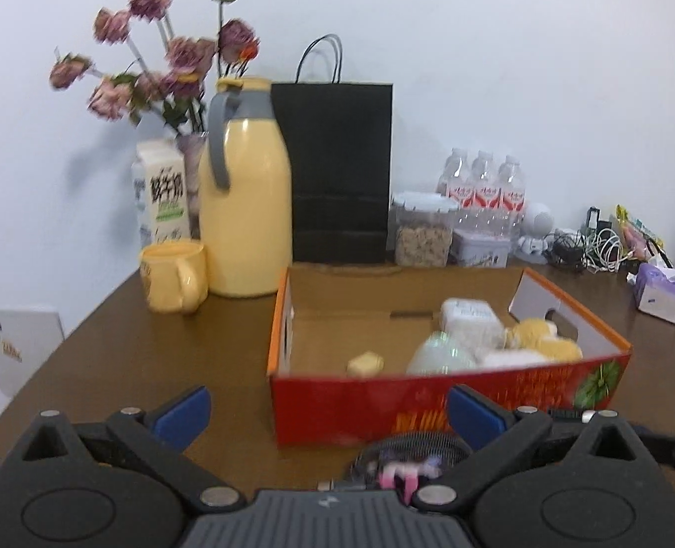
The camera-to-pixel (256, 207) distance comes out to 49.1 cm.
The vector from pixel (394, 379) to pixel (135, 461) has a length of 19.0 cm.
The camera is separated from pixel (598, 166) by 74.3 cm.
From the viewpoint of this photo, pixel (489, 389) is 24.9 cm away.
